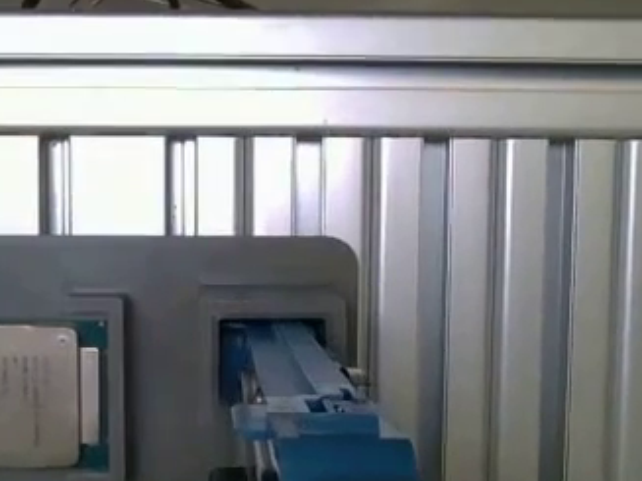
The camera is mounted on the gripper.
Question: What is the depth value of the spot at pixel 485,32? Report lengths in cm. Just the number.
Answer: 24.8

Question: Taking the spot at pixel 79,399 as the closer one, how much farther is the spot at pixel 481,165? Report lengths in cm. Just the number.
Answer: 3.3

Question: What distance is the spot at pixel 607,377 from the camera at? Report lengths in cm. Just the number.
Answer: 25.8

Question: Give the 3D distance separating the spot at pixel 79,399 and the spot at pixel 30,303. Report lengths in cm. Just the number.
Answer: 3.3

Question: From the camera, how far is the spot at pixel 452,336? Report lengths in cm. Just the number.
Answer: 25.1

